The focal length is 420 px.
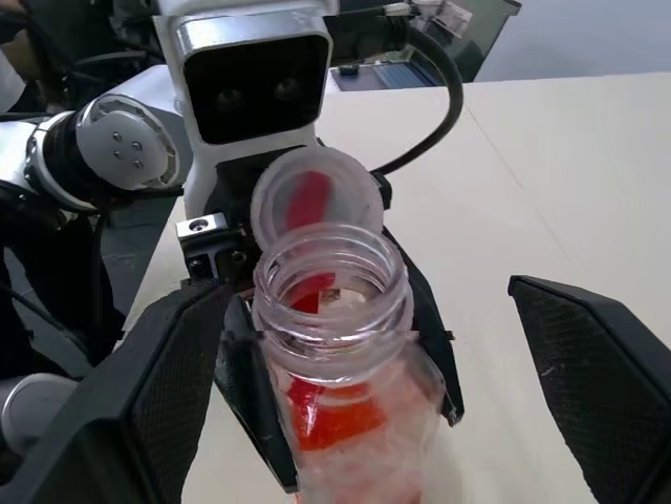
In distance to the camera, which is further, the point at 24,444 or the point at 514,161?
the point at 514,161

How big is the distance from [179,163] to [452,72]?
153 mm

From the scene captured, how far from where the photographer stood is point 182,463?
0.233ft

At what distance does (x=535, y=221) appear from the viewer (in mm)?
408

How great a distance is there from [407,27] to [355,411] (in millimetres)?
114

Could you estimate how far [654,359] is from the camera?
0.06 m

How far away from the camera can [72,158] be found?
0.25 meters

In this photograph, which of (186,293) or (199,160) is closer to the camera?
(186,293)

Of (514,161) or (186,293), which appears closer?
(186,293)

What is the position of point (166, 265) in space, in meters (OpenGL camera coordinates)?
(-0.147, -0.010, -0.369)

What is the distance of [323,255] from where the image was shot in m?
0.10

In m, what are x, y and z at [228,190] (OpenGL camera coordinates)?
(-0.036, 0.022, -0.145)

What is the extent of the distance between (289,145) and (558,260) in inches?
12.14

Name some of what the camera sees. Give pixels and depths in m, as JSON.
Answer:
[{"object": "round translucent cap", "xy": [311, 198], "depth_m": 0.118}]

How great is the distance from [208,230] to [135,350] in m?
0.08

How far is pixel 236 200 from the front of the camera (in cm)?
14.3

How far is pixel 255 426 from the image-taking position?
0.10m

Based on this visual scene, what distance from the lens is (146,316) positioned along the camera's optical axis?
0.247 feet
